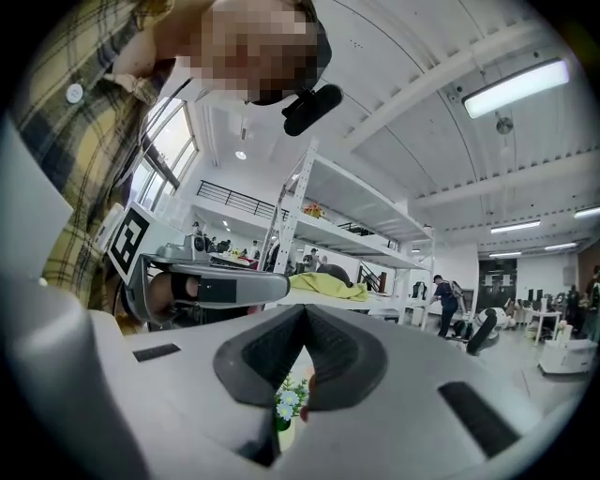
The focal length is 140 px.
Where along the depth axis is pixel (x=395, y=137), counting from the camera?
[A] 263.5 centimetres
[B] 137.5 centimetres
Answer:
[B] 137.5 centimetres
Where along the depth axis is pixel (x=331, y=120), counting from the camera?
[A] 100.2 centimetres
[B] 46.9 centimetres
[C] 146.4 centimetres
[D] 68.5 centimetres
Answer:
[C] 146.4 centimetres
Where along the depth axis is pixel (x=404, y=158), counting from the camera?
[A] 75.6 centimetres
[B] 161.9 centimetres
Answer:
[B] 161.9 centimetres
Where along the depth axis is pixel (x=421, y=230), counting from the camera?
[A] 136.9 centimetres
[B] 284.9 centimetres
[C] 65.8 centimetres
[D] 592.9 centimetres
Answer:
[A] 136.9 centimetres
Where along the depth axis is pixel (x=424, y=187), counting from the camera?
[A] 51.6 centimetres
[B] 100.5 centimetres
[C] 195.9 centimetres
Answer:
[C] 195.9 centimetres
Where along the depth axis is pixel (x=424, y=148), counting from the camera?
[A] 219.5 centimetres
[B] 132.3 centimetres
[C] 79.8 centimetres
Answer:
[B] 132.3 centimetres
